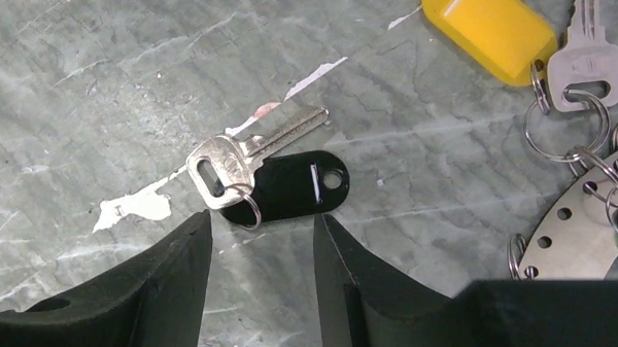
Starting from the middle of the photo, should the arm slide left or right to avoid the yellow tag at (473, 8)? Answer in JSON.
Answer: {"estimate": "left"}
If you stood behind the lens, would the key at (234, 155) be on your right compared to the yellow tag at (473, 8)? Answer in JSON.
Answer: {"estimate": "no"}
